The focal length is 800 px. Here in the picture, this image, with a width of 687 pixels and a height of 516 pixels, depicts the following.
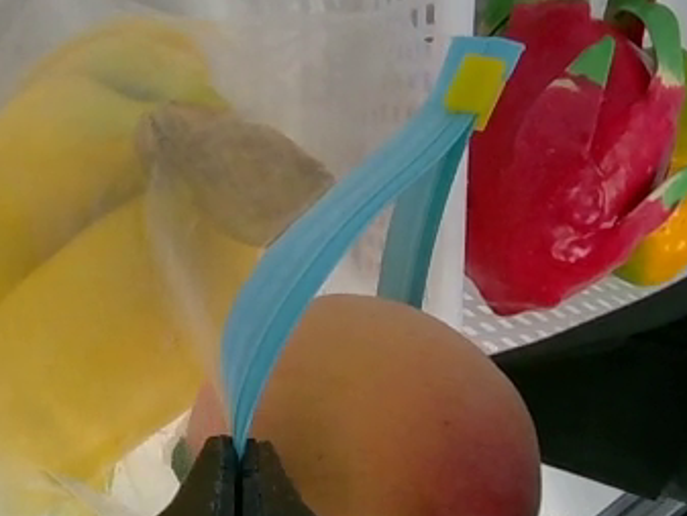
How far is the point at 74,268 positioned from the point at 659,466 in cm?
15.7

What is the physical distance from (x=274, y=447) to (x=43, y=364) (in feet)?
0.333

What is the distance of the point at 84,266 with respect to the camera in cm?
21.1

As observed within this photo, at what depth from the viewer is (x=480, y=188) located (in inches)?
12.53

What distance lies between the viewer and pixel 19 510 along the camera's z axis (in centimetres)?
22.1

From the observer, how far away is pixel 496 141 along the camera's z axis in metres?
0.312

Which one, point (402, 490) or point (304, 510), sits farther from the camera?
point (402, 490)

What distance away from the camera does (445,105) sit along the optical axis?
152 millimetres

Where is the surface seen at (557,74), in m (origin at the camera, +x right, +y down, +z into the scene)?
(0.076, -0.065, 0.305)

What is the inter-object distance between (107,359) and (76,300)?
0.71 inches

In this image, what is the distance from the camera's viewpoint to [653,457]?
0.634ft

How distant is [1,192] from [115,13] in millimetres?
99

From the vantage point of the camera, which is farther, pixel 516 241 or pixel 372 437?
pixel 516 241

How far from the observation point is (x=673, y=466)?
7.58 inches

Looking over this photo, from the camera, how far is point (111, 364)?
210 mm

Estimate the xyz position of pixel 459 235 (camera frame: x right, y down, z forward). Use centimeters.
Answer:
(3.6, -0.6, 26.2)

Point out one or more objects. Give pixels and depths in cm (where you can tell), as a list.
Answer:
- zipper (325, 243): 14.4 cm
- clear crinkly zip-top bag (17, 92)

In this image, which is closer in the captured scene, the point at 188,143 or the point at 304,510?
the point at 304,510
